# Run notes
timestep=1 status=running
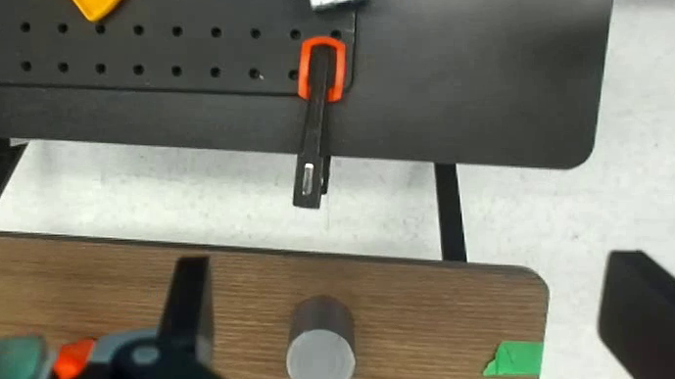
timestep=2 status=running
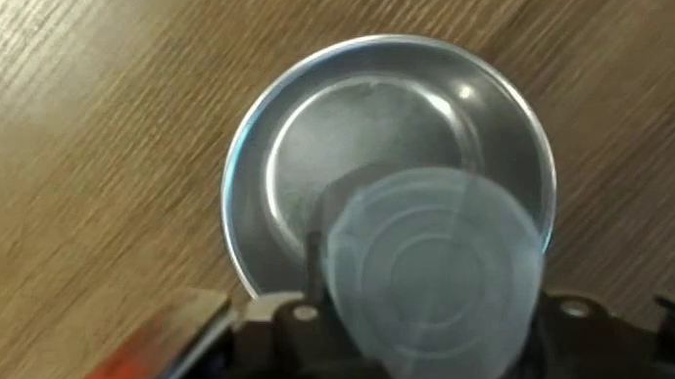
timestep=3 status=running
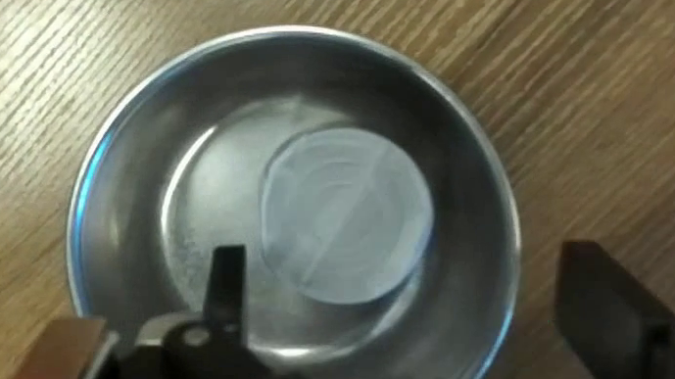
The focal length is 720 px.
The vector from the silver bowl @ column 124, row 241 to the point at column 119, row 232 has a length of 0.4 cm.
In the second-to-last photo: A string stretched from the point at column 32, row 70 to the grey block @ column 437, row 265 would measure 21.1 cm.
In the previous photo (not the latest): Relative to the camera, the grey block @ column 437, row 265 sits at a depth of 13.5 cm.
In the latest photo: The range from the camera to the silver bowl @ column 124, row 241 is 21.3 cm.
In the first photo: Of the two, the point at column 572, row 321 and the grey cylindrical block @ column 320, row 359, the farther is the point at column 572, row 321.
